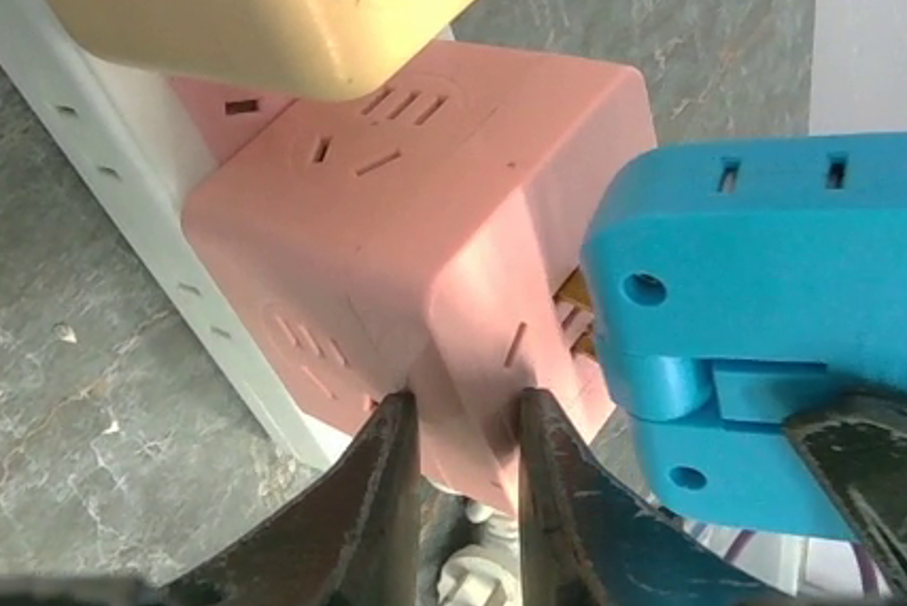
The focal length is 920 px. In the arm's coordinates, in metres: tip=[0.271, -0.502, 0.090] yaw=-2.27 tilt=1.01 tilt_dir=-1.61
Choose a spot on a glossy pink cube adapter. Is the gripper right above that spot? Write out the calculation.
Glossy pink cube adapter: pixel (385, 226)
Spot straight below the gripper: (308, 357)
Error right in the picture ≈ -0.007 m (as if seen from straight overhead; perspective puts the point's pixel right of the landing spot)
Error up in the picture ≈ 0.032 m
Picture right, in the arm's axes = (cos(yaw), sin(yaw)) = (cos(-2.27), sin(-2.27)) = (-0.644, -0.765)
Picture up, in the arm's axes = (-sin(yaw), cos(yaw)) = (0.765, -0.644)
Move = error right * picture right + error up * picture up = -0.007 * (-0.644, -0.765) + 0.032 * (0.765, -0.644) = (0.029, -0.015) m
Goal = tip + move = (0.271, -0.502) + (0.029, -0.015) = (0.300, -0.517) m
Distance to move = sqrt(0.029^2 + (-0.015)^2) = 0.033 m
Lined up (within 0.02 m)? 0.033 >= 0.02, so no
